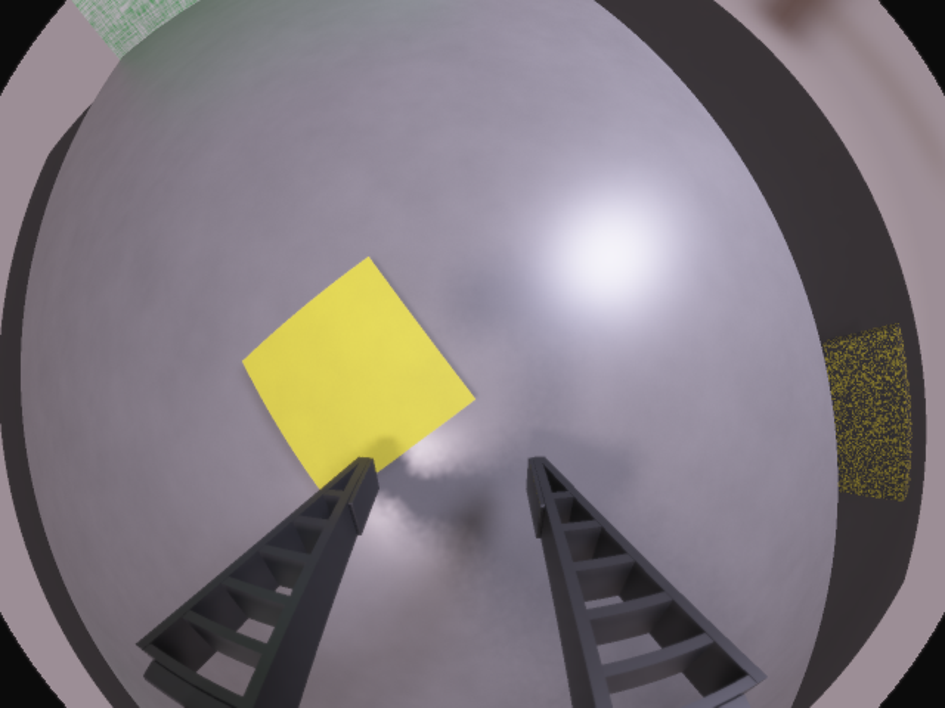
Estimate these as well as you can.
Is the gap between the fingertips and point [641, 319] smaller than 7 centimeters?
no
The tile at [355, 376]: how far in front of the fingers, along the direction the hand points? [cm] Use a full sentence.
Counting only the direction the gripper points, the tile at [355, 376] is ahead of the jaw tips by 3.0 centimeters.
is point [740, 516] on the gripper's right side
yes
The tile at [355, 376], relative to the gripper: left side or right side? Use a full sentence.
The tile at [355, 376] lies to the gripper's left.
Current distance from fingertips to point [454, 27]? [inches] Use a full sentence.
Point [454, 27] sits 12.2 inches from the gripper's fingertips.
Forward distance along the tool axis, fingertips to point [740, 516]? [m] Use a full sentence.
Projected onto the approach axis, the distance from the fingertips to point [740, 516] comes to 0.009 meters.
